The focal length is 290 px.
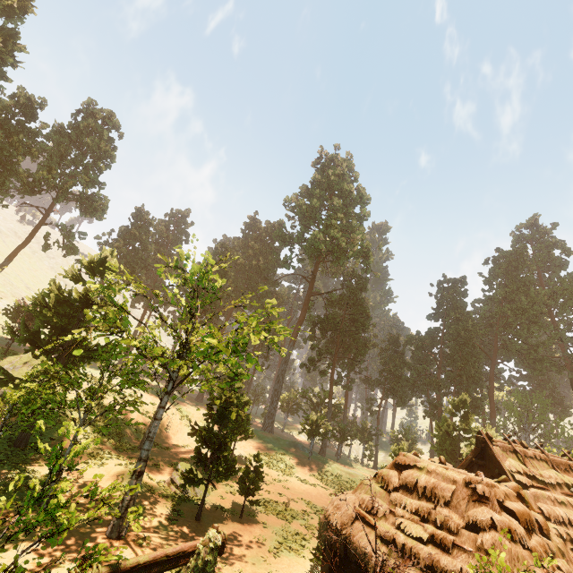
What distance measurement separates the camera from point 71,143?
35188 mm

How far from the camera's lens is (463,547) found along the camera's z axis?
801 cm

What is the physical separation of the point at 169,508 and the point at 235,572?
5.88 metres

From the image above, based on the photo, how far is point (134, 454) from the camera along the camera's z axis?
2283cm

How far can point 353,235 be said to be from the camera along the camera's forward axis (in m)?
48.4

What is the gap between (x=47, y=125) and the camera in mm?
32469

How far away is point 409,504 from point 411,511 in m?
0.19

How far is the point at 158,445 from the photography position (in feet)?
89.4

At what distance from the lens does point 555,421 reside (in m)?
43.7

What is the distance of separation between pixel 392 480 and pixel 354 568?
116 inches

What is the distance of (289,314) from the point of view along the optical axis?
68875mm

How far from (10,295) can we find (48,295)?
39.2 m

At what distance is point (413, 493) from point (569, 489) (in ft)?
34.4

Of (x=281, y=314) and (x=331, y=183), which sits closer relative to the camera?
(x=331, y=183)

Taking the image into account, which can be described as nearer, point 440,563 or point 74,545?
point 440,563

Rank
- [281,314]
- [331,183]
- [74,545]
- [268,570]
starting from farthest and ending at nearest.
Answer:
[281,314] > [331,183] > [268,570] > [74,545]

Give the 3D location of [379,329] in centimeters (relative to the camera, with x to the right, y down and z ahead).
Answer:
(2555, 1197, 7900)

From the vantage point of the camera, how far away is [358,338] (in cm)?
4719

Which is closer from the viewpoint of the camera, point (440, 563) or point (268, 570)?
point (440, 563)

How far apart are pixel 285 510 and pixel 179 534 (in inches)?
355

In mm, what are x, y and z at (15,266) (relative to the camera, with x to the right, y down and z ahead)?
(-61268, -4557, 64812)

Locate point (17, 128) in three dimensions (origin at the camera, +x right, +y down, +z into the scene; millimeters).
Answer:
(-27996, -16443, 29812)

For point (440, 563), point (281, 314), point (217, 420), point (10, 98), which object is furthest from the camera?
point (281, 314)
